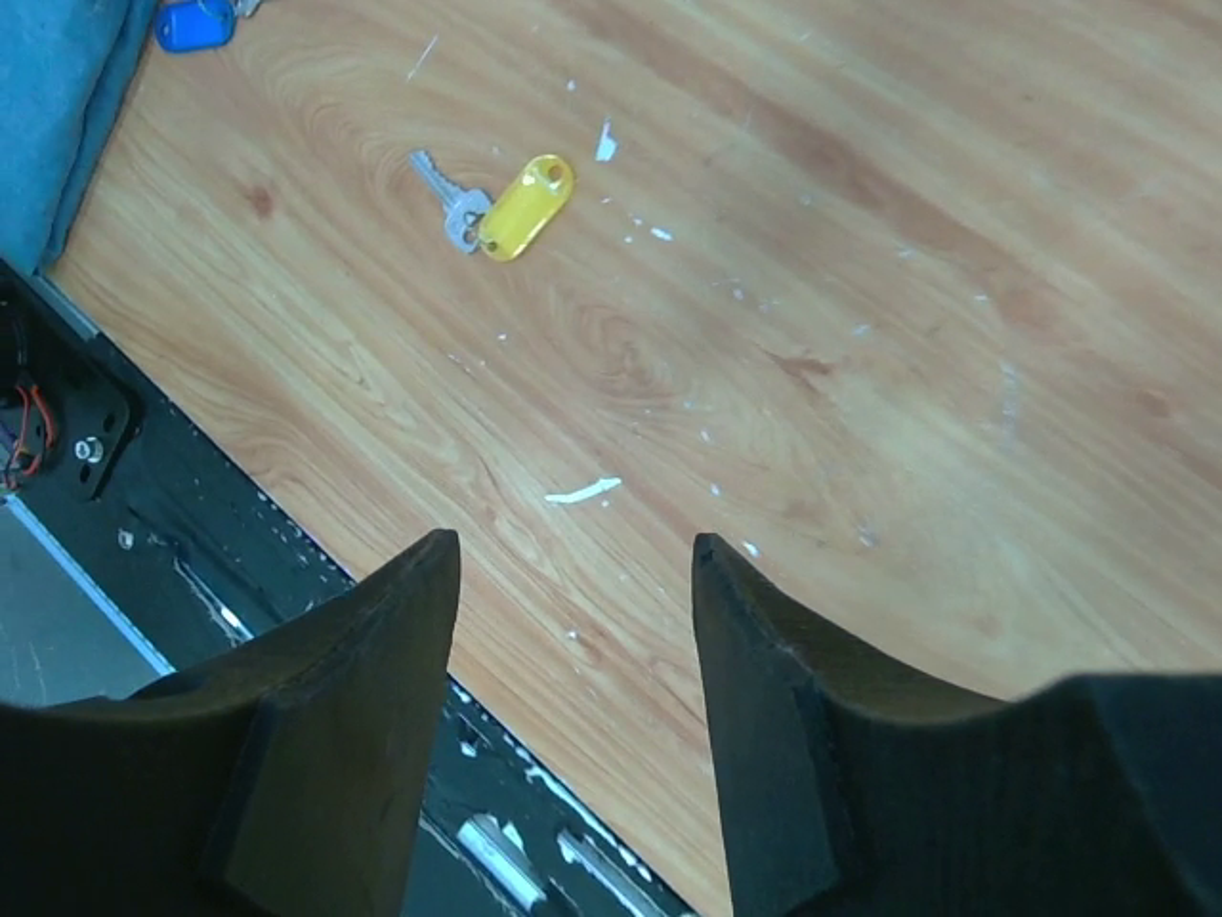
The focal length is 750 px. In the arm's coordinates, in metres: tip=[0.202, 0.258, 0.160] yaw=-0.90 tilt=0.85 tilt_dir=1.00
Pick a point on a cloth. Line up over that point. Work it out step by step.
Cloth: at (67, 115)
Spot straight below the gripper: (719, 476)
Offset right in the picture ≈ -0.318 m
Offset up in the picture ≈ 0.168 m
Picture right, in the arm's axes = (cos(yaw), sin(yaw)) = (cos(-0.90), sin(-0.90)) = (0.622, -0.783)
Picture up, in the arm's axes = (-sin(yaw), cos(yaw)) = (0.783, 0.622)
Move = offset right · picture right + offset up · picture up = -0.318 · (0.622, -0.783) + 0.168 · (0.783, 0.622) = (-0.066, 0.353) m
New position = tip + move = (0.202, 0.258) + (-0.066, 0.353) = (0.136, 0.611) m
Distance to move = √((-0.066)² + 0.353²) = 0.359 m
Lined up to begin with (within 0.02 m)? 0.359 ≥ 0.02, so no
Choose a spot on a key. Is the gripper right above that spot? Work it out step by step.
Key: at (463, 216)
Spot straight below the gripper: (719, 476)
Offset right in the picture ≈ -0.110 m
Offset up in the picture ≈ 0.106 m
Picture right, in the arm's axes = (cos(yaw), sin(yaw)) = (cos(-0.90), sin(-0.90)) = (0.622, -0.783)
Picture up, in the arm's axes = (-sin(yaw), cos(yaw)) = (0.783, 0.622)
Move = offset right · picture right + offset up · picture up = -0.110 · (0.622, -0.783) + 0.106 · (0.783, 0.622) = (0.015, 0.152) m
New position = tip + move = (0.202, 0.258) + (0.015, 0.152) = (0.217, 0.410) m
Distance to move = √(0.015² + 0.152²) = 0.153 m
Lined up (within 0.02 m)? 0.153 ≥ 0.02, so no
